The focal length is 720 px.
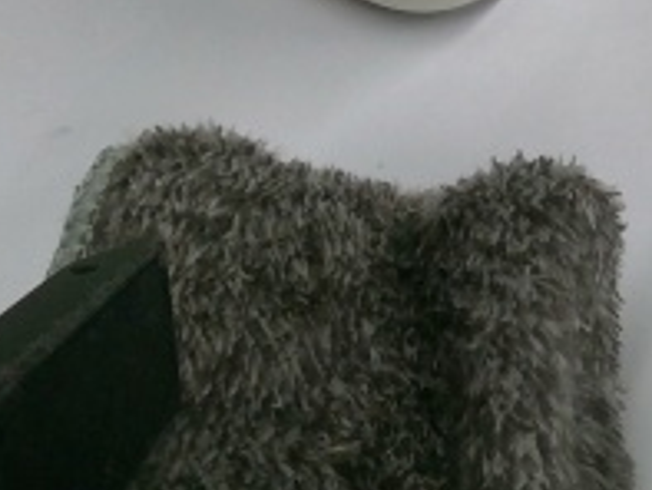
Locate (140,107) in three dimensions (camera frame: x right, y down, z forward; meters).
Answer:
(-0.047, -0.036, 0.196)

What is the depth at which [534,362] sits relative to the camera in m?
0.116

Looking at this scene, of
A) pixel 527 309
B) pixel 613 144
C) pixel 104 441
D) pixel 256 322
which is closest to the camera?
pixel 104 441

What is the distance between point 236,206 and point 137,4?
99 mm

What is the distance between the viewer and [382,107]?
0.621 ft

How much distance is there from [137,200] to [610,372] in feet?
0.329

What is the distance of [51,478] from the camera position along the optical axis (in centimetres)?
7.2

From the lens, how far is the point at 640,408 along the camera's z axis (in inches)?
5.86

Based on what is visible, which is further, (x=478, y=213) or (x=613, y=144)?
(x=613, y=144)

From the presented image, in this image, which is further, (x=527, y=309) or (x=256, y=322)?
(x=256, y=322)

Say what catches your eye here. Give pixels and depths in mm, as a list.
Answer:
- grey fuzzy cloth [382, 372]: 145 mm

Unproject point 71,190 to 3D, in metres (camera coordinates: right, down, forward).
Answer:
(-0.061, -0.014, 0.187)

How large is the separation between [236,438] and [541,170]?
0.242 ft

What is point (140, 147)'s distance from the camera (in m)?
0.145

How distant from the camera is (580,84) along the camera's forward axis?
7.37 inches

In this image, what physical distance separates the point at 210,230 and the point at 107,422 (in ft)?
0.211

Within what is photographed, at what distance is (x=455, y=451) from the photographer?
122 millimetres

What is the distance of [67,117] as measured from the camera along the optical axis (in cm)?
19.7
